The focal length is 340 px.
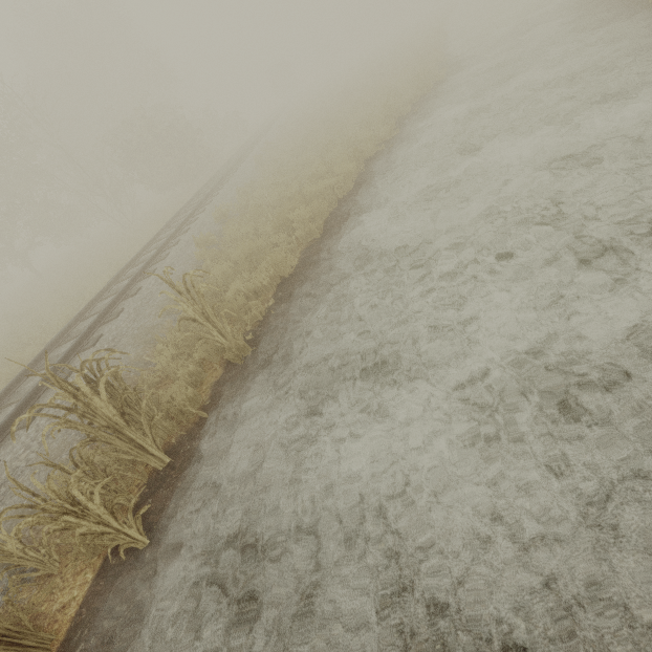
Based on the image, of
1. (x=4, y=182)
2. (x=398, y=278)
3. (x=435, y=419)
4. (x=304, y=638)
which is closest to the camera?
(x=304, y=638)

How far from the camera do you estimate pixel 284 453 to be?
385 centimetres

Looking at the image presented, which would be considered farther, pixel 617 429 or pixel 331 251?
pixel 331 251

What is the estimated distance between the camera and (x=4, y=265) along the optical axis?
25421mm

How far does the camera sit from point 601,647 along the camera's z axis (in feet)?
6.25

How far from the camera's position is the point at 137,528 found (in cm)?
357

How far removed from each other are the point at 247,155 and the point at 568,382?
22468mm

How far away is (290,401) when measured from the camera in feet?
14.4

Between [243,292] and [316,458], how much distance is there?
404 cm

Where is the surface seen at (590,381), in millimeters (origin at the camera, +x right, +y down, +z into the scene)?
(2335, 485, 2959)

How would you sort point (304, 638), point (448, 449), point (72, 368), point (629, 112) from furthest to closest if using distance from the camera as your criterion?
1. point (629, 112)
2. point (72, 368)
3. point (448, 449)
4. point (304, 638)

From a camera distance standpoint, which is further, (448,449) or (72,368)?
(72,368)

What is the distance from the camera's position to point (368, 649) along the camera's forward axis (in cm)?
234

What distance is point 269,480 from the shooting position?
12.0 ft

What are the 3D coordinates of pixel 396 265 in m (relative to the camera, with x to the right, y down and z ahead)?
(1.19, -1.02, 5.65)

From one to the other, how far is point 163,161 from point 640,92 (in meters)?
25.5

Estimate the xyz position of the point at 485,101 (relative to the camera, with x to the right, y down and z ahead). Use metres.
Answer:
(4.67, -6.57, 9.80)

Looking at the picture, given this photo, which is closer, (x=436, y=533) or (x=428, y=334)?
(x=436, y=533)

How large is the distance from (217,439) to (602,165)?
22.7 feet

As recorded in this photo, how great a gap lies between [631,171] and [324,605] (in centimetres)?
645

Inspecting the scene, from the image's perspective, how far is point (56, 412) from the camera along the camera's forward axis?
18.8 feet
